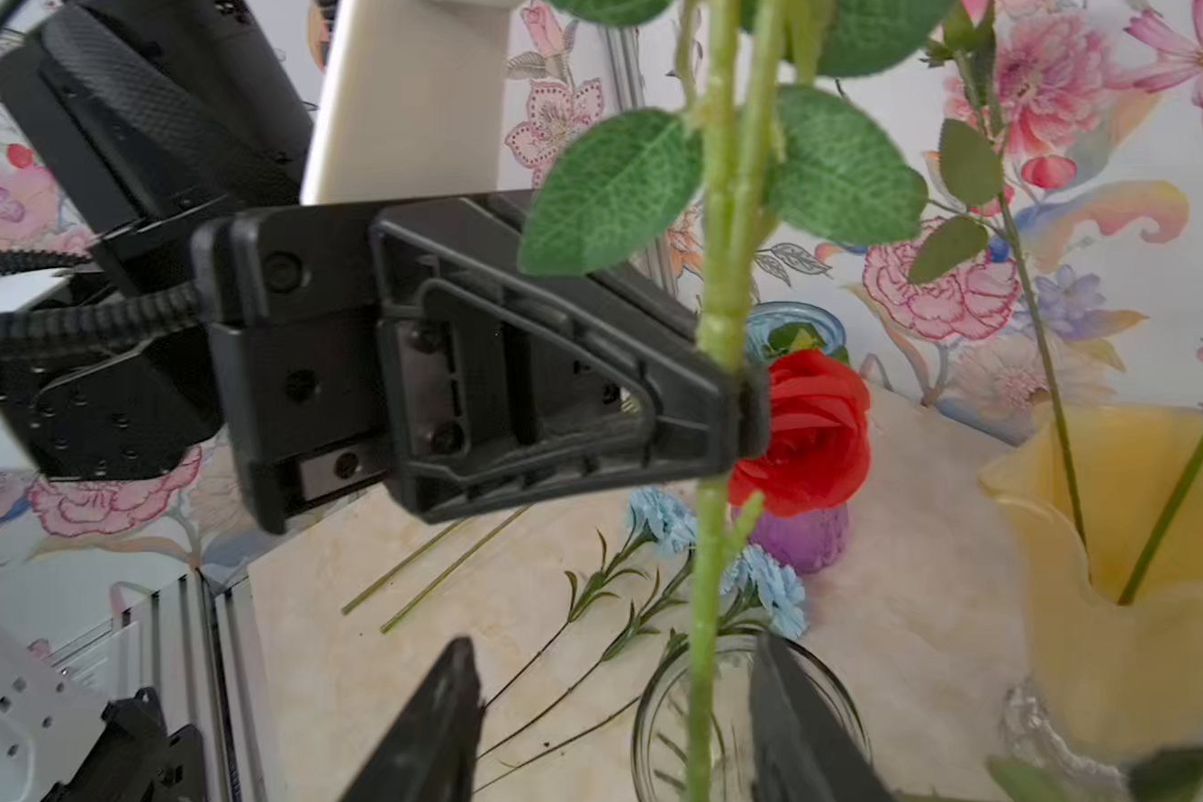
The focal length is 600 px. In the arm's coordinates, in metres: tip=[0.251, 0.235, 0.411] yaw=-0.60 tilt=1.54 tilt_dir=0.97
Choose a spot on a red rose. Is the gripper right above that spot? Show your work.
Red rose: pixel (814, 467)
Going straight down, the gripper lands: below the image
Error right in the image ≈ 0.073 m
Error up in the image ≈ 0.159 m
Image right, in the arm's axes = (cos(yaw), sin(yaw)) = (cos(-0.60), sin(-0.60)) = (0.825, -0.565)
Image up, in the arm's axes = (-sin(yaw), cos(yaw)) = (0.565, 0.825)
Move = error right × image right + error up × image up = 0.073 × (0.825, -0.565) + 0.159 × (0.565, 0.825) = (0.150, 0.090) m
New position = tip + move = (0.251, 0.235) + (0.150, 0.090) = (0.401, 0.325) m
Distance to move = √(0.150² + 0.090²) = 0.175 m
Lined up (within 0.02 m)? 0.175 ≥ 0.02, so no
